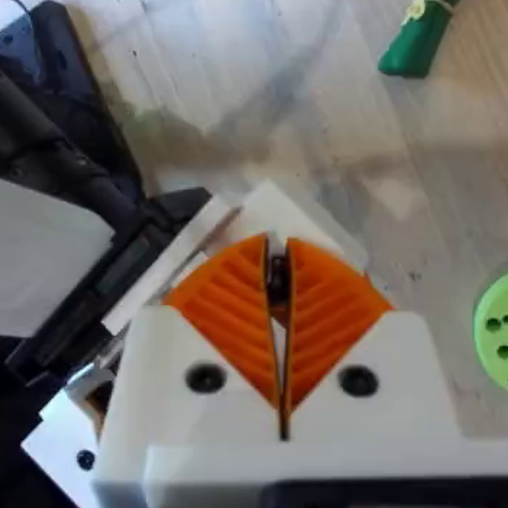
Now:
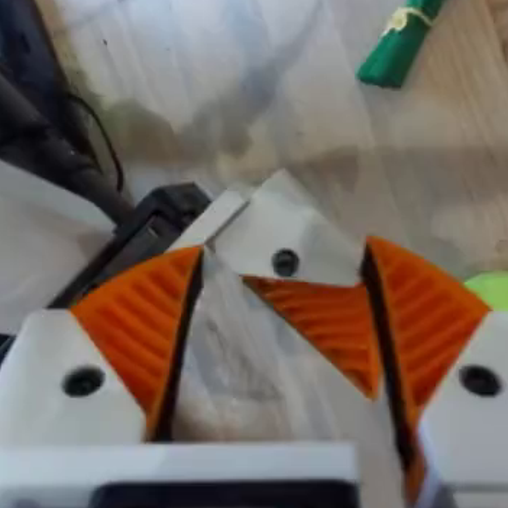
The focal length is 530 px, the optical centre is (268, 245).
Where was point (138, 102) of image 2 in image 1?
[167, 108]
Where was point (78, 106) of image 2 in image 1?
[113, 116]
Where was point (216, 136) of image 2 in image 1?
[243, 138]
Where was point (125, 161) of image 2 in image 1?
[155, 166]
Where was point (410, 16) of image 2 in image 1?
[428, 3]
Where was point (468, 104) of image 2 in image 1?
[497, 90]
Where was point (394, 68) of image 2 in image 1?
[416, 57]
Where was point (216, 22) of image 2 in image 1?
[238, 26]
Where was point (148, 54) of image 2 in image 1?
[175, 62]
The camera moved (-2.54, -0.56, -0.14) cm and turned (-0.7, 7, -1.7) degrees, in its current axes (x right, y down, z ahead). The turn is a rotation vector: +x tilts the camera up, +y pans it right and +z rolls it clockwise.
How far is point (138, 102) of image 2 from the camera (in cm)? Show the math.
Match in image 1: (167, 108)
Lens distortion: small
Without the rotation = (167, 108) rotated by (0.7, -7, 1.7) degrees = (102, 93)
Disparity in x = 102 - 138 = -36 px
Pixels from centre = 102 - 268 = -166 px
Depth = (focal length · move right - pixels from centre · move ahead) / disparity = (530 · (-2.54) - (-166) · (-0.14)) / (-36) = (-1346.2 - 23.24) / (-36) = -1369.44 / (-36) = 38.0 cm
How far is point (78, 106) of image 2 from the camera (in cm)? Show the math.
Match in image 1: (113, 116)
Lens distortion: small
Without the rotation = (113, 116) rotated by (0.7, -7, 1.7) degrees = (43, 97)
Disparity in x = 43 - 78 = -35 px
Pixels from centre = 43 - 268 = -225 px
Depth = (focal length · move right - pixels from centre · move ahead) / disparity = (530 · (-2.54) - (-225) · (-0.14)) / (-35) = (-1346.2 - 31.5) / (-35) = -1377.7 / (-35) = 39.4 cm
